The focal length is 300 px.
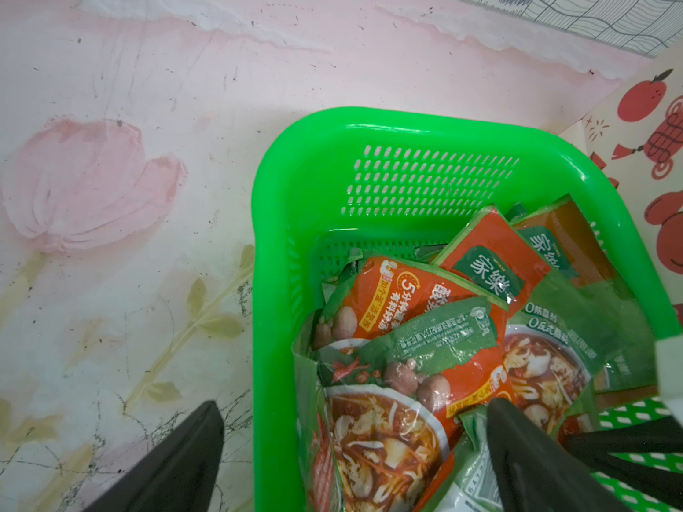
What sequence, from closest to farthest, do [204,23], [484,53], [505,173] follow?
1. [505,173]
2. [204,23]
3. [484,53]

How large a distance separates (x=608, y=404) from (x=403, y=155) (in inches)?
8.22

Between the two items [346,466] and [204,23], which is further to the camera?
[204,23]

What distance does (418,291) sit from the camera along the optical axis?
18.7 centimetres

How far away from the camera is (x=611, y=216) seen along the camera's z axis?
210 millimetres

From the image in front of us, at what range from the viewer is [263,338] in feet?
0.42

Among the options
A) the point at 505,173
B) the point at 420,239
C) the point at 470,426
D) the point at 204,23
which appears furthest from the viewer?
the point at 204,23

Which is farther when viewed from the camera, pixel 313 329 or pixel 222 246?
pixel 222 246

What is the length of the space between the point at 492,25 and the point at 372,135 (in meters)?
0.39

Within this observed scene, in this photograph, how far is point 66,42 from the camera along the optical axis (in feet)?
0.84

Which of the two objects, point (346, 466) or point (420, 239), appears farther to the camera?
point (420, 239)

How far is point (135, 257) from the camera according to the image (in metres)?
0.22

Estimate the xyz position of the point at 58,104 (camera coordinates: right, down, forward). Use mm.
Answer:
(-222, -112, 239)

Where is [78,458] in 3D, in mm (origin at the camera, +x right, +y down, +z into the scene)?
(-151, 109, 180)

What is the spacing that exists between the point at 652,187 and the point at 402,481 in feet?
0.87

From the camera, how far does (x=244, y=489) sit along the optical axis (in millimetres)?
192

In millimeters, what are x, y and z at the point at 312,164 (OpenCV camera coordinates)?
(-17, -52, 177)

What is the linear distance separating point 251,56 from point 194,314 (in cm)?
24.2

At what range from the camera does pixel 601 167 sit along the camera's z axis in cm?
26.3

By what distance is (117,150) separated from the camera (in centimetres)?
23.9

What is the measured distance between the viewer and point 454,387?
6.48 inches

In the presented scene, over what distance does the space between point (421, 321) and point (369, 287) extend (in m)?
0.04

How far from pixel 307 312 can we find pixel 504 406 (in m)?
0.15
